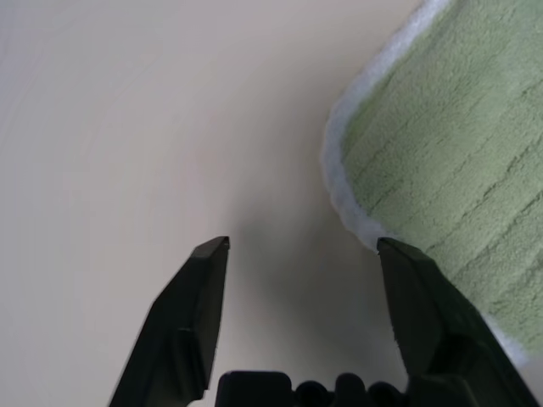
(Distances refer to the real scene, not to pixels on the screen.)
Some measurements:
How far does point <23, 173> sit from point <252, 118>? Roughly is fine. About 21cm.
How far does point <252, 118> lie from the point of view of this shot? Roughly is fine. About 18cm.
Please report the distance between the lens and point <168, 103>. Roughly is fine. About 20cm.
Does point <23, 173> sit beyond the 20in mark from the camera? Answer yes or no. No.
